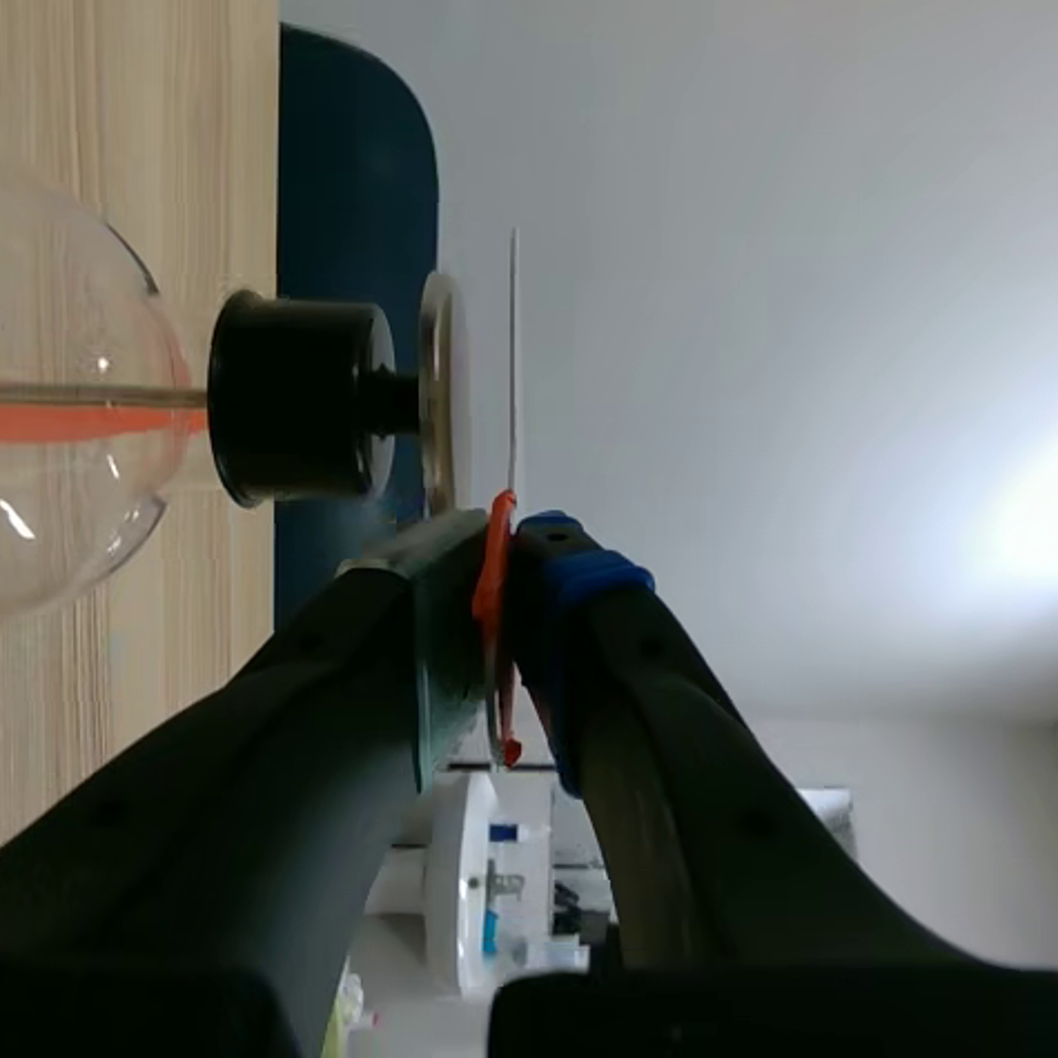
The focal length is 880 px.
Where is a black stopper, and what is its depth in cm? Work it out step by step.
Position in the image: (310, 402)
Endpoints: (208, 399), (417, 399)
Apparent span = 417 - 208 = 209 px
Physical span: about 3.7 cm
Distance from the camera = focal length * physical span / apparent span = 880 * 3.7 / 209 = 15.6 cm
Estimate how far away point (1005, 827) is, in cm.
237.0
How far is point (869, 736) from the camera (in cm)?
248.6
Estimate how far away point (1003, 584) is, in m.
1.804
